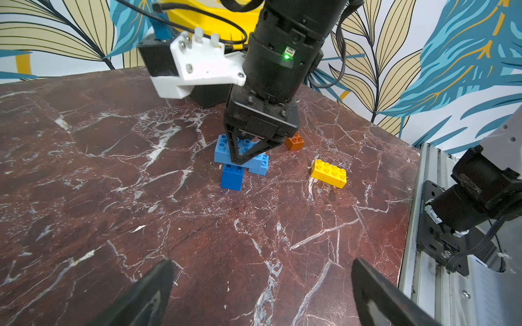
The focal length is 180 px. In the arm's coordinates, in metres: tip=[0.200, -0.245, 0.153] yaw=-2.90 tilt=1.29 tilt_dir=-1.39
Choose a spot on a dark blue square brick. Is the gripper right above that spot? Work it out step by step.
Dark blue square brick: pixel (231, 178)
Where the gripper would land: (228, 317)
Offset right in the picture ~ -0.018 m
Offset up in the picture ~ 0.156 m
Picture right, in the arm's axes = (cos(yaw), sin(yaw)) = (cos(-2.90), sin(-2.90)) = (-0.971, -0.239)
Picture up, in the arm's axes = (-sin(yaw), cos(yaw)) = (0.239, -0.971)
Move = offset right * picture right + offset up * picture up = -0.018 * (-0.971, -0.239) + 0.156 * (0.239, -0.971) = (0.055, -0.147) m
New position = tip + move = (0.200, -0.245) + (0.055, -0.147) = (0.255, -0.392) m
Length of the move = sqrt(0.055**2 + (-0.147)**2) = 0.157 m
Lined up (within 0.02 m)? 0.157 >= 0.02, so no
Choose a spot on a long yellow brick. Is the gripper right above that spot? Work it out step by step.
Long yellow brick: pixel (329, 173)
Where the gripper would land: (228, 317)
Offset right in the picture ~ 0.164 m
Offset up in the picture ~ 0.207 m
Picture right, in the arm's axes = (cos(yaw), sin(yaw)) = (cos(-2.90), sin(-2.90)) = (-0.971, -0.239)
Picture up, in the arm's axes = (-sin(yaw), cos(yaw)) = (0.239, -0.971)
Move = offset right * picture right + offset up * picture up = 0.164 * (-0.971, -0.239) + 0.207 * (0.239, -0.971) = (-0.110, -0.240) m
New position = tip + move = (0.200, -0.245) + (-0.110, -0.240) = (0.090, -0.485) m
Length of the move = sqrt((-0.110)**2 + (-0.240)**2) = 0.264 m
Lined up (within 0.02 m)? 0.264 >= 0.02, so no
